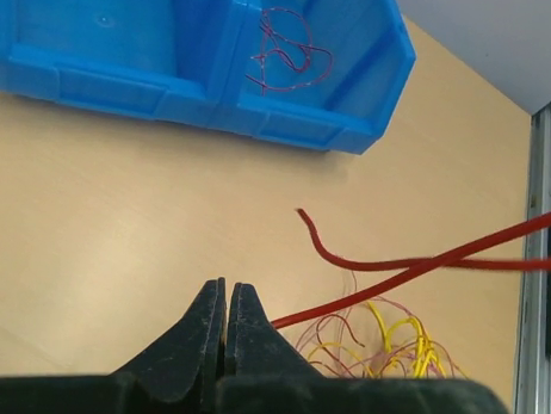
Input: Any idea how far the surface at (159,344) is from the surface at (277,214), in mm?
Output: 303 mm
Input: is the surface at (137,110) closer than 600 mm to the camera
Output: Yes
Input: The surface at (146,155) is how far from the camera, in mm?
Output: 358 mm
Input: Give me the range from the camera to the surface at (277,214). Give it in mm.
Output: 392 mm
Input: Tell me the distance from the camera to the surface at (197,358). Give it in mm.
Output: 83 mm
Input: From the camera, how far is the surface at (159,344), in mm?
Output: 91 mm
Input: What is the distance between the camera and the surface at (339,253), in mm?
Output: 403 mm
